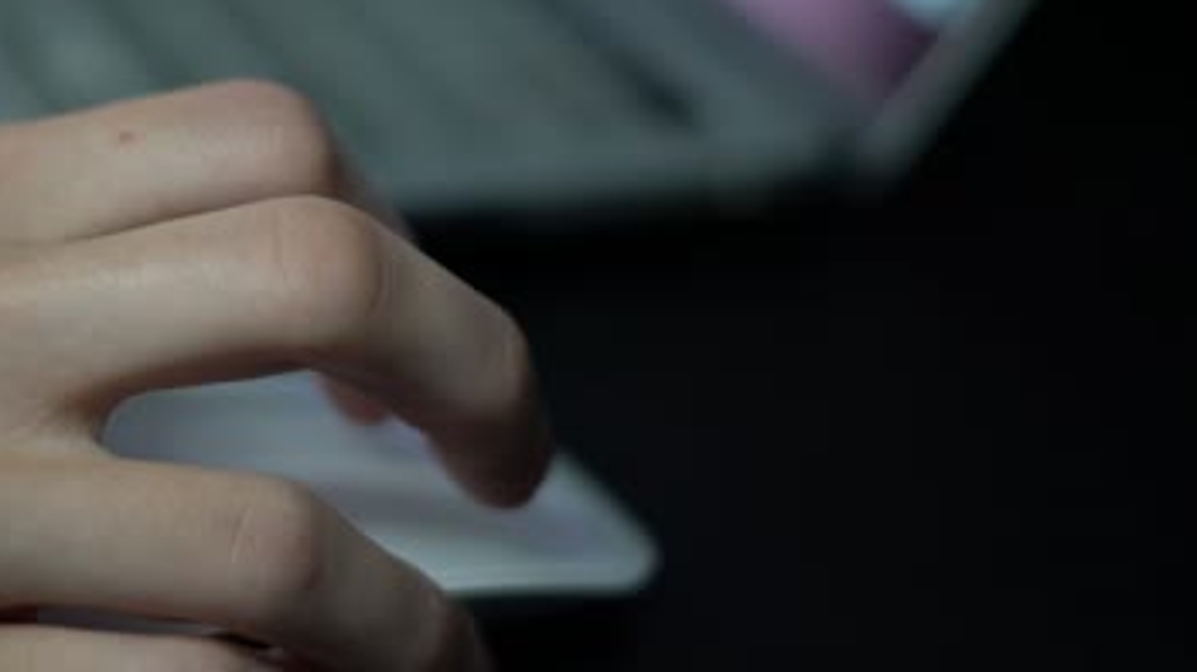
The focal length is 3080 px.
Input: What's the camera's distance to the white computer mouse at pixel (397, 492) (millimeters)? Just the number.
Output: 332
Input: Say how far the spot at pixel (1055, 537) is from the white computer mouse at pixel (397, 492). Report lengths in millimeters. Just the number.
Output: 115
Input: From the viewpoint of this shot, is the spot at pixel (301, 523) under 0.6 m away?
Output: yes
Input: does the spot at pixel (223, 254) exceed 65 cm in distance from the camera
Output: no
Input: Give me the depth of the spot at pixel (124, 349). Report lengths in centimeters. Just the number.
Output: 30.1
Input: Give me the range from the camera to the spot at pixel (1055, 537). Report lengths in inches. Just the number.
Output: 16.0
